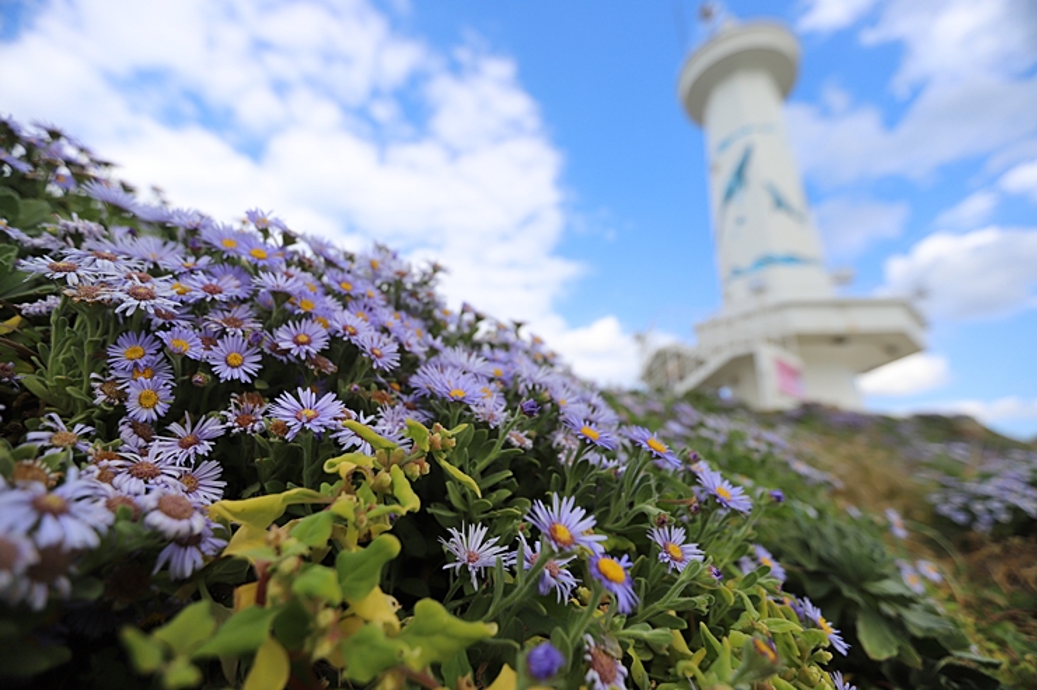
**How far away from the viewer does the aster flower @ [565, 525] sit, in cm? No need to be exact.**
Looks like 30 cm.

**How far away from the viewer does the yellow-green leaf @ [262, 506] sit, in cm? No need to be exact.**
Looks like 26 cm.

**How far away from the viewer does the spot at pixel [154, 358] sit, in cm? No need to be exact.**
Looks like 34 cm.

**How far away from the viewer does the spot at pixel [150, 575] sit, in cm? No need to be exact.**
Looks like 24 cm.

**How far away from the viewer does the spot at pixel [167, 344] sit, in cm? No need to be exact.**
Looks like 34 cm.

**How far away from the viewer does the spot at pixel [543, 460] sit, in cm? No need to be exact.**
Looks like 42 cm.

